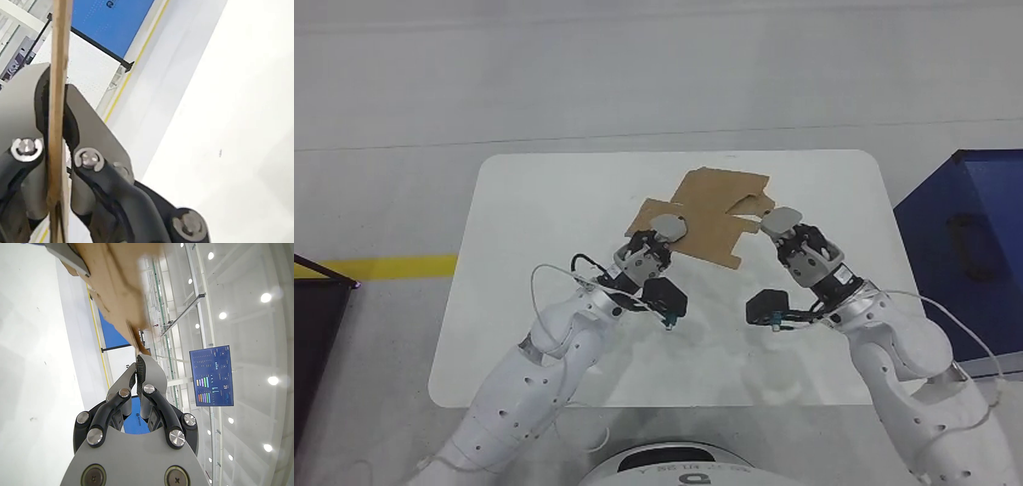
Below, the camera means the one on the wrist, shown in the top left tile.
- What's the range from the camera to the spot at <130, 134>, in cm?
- around 235.3 centimetres
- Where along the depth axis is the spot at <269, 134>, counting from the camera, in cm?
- around 36.2 centimetres
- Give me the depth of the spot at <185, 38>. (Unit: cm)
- around 242.8 centimetres
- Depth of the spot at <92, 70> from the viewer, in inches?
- around 121.7 inches
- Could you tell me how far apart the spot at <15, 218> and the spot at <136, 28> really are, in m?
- around 3.449 metres
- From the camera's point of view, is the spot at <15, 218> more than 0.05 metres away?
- yes
